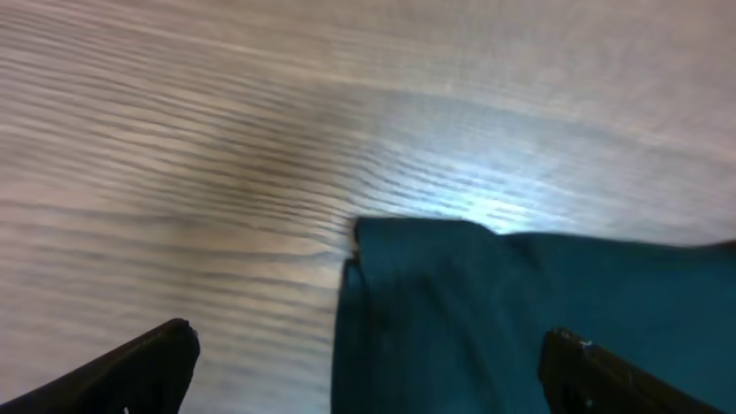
Measured from the camera, the spot at column 139, row 268 is 0.174 m away.
The camera sees the spot at column 267, row 197 at a depth of 0.178 m.
Seen from the camera, the spot at column 209, row 86 lies at a depth of 0.180 m.
The estimated distance from the spot at column 426, row 386 to the spot at column 139, row 268 is 0.145 m.
The photo places the spot at column 560, row 265 at a depth of 0.179 m.
Judging by eye, the spot at column 189, row 38 is 0.181 m from the camera.
In the real scene, the spot at column 189, row 38 and the spot at column 560, row 265 are separated by 0.211 m, point to point.
In camera coordinates, the spot at column 426, row 386 has a depth of 0.174 m.
